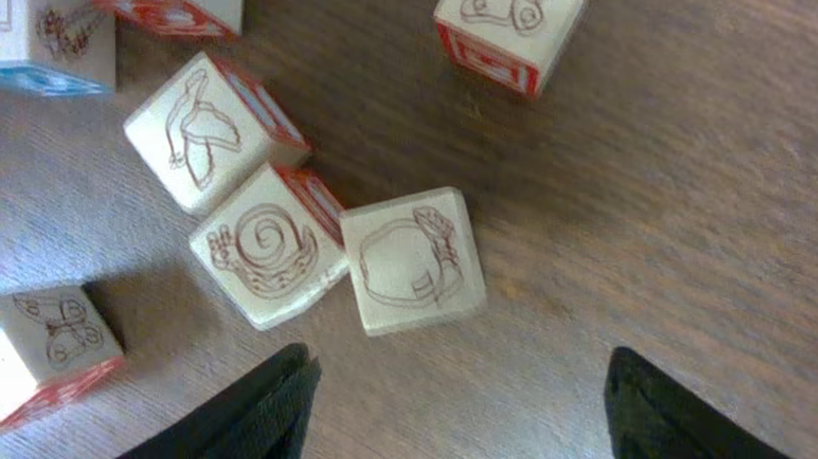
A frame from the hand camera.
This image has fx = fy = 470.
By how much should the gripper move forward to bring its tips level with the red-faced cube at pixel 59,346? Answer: About 34 mm
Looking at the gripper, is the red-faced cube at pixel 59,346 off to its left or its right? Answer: Left
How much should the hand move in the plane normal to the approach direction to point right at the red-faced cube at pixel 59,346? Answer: Left by 118 mm; down by 26 mm
